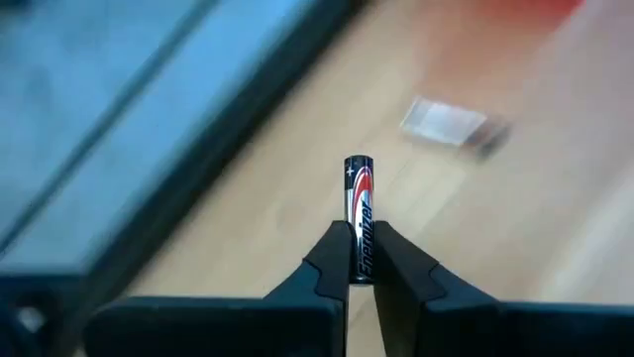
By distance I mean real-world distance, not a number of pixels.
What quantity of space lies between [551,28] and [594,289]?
0.380 ft

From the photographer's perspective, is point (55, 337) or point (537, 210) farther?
point (55, 337)

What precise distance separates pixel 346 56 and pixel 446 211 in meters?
0.097

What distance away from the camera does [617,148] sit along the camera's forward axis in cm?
12.9

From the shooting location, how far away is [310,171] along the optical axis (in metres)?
0.161

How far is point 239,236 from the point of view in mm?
162

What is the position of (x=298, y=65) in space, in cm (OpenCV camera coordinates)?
(-1.2, -6.4, 17.9)

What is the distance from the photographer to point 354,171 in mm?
104

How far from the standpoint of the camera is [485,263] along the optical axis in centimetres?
13.0

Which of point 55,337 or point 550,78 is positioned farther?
point 55,337

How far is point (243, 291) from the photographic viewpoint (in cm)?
15.4

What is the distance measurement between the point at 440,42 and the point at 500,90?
0.128ft

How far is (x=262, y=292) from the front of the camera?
151 millimetres

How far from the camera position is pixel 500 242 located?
13.1cm

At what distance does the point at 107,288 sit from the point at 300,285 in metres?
0.156

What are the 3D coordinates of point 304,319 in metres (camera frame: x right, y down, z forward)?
(-0.002, 0.015, 0.035)

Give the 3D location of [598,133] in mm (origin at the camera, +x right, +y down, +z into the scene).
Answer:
(116, -20, 132)

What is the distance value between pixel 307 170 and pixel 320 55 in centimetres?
6.6

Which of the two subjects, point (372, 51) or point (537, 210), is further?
point (372, 51)

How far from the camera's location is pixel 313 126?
0.167m

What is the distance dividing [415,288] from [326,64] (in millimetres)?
141
